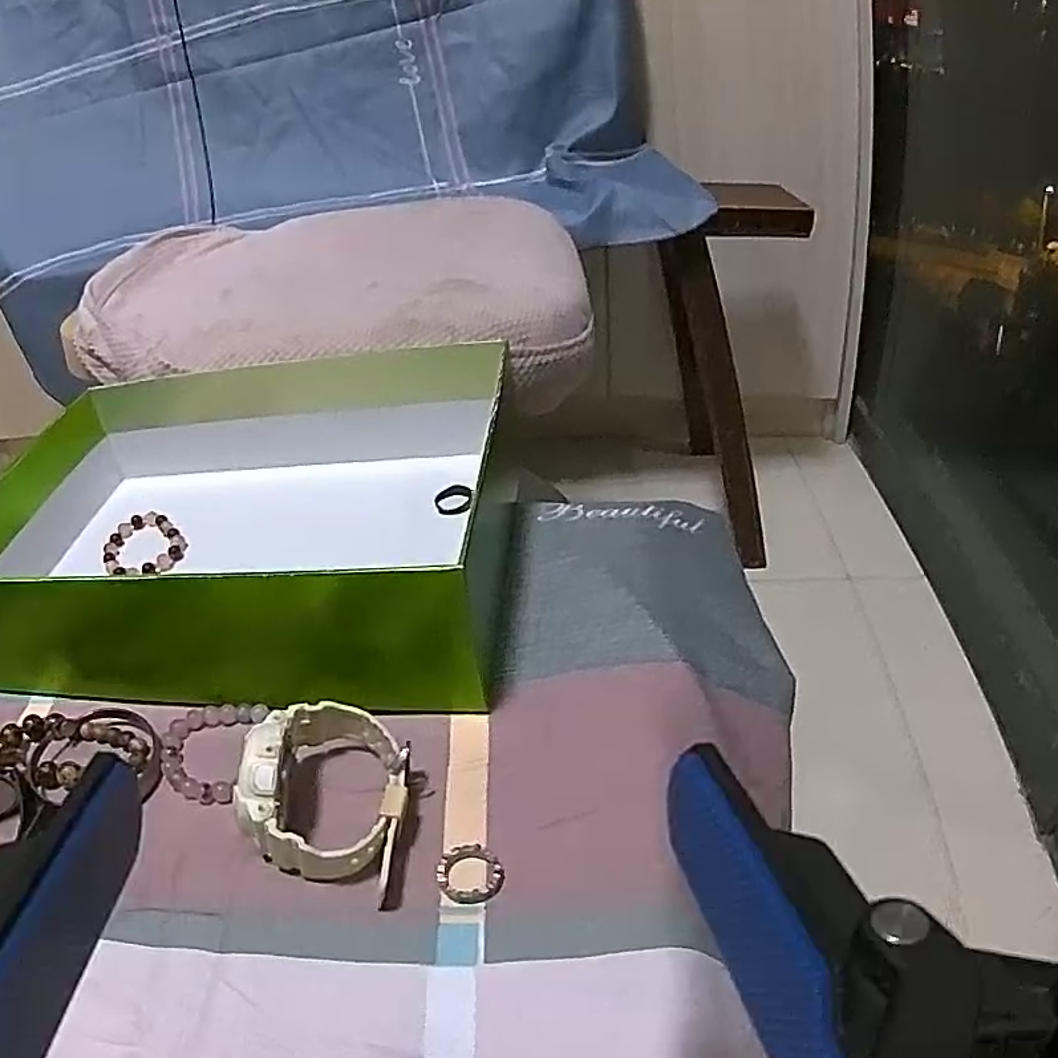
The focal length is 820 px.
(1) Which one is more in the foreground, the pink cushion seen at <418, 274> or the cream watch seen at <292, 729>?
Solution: That would be the cream watch.
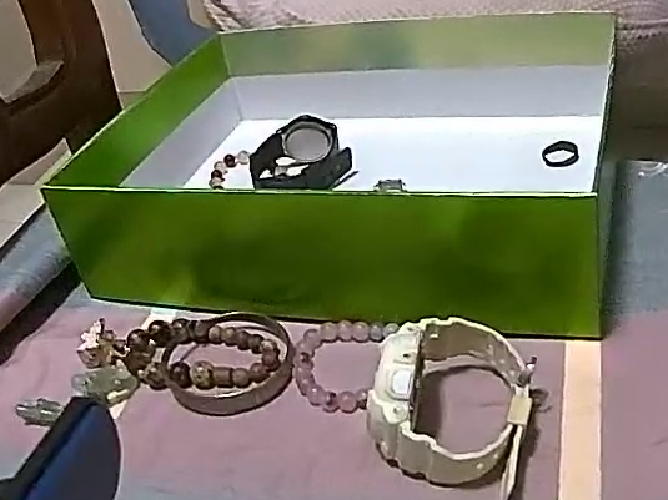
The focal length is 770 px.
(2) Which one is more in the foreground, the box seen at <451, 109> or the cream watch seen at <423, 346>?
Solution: That would be the cream watch.
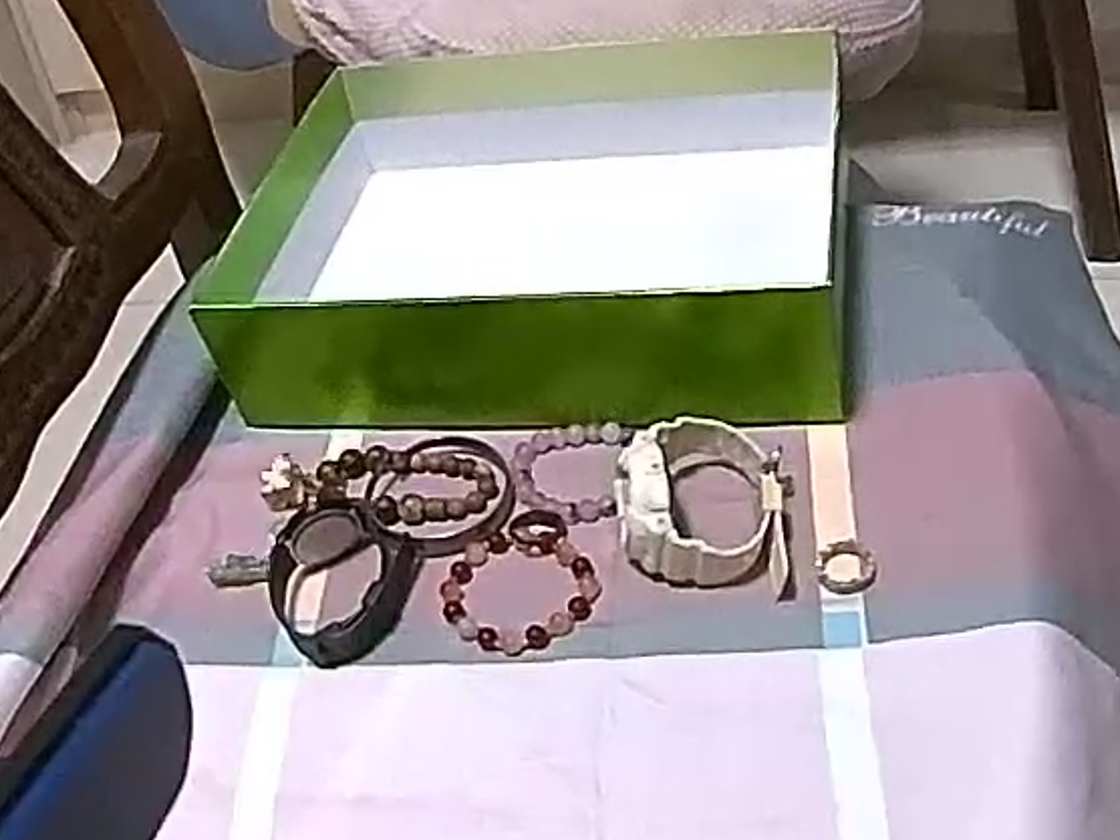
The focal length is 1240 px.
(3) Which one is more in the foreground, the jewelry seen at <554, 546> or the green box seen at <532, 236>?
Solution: That would be the jewelry.
